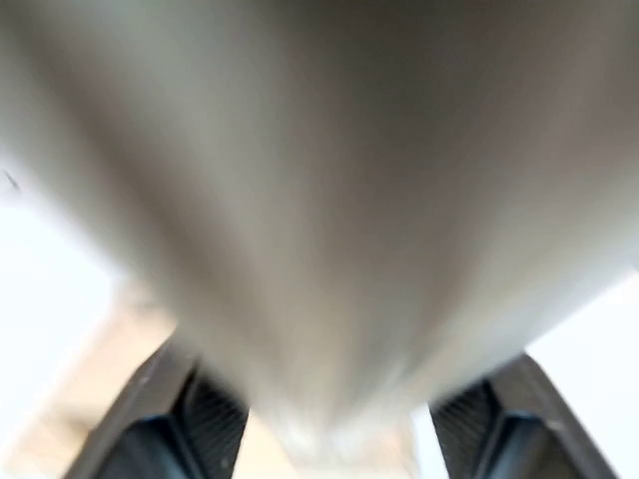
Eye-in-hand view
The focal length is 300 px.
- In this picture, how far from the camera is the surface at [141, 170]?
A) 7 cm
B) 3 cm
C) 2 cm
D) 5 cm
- A) 7 cm
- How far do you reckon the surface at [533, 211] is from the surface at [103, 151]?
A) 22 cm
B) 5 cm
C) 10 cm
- C) 10 cm
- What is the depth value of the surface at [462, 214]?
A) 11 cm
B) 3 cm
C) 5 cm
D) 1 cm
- C) 5 cm
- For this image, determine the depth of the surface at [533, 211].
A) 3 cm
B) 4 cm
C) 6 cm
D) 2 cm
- C) 6 cm
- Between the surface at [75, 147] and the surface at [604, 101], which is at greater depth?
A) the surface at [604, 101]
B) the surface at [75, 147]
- B) the surface at [75, 147]
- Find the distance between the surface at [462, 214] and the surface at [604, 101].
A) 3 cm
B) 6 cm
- A) 3 cm
